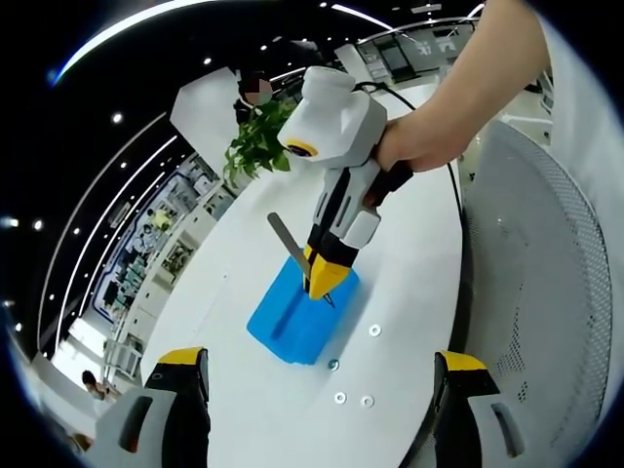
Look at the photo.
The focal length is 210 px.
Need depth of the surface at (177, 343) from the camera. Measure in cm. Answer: Depth: 50.3 cm.
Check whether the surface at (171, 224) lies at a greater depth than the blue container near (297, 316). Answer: Yes
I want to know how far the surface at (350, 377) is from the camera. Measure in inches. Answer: That's 8.7 in.
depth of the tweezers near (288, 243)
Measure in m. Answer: Looks like 0.171 m.
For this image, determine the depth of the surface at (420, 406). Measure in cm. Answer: Depth: 15.6 cm.
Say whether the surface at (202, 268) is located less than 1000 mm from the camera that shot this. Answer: Yes
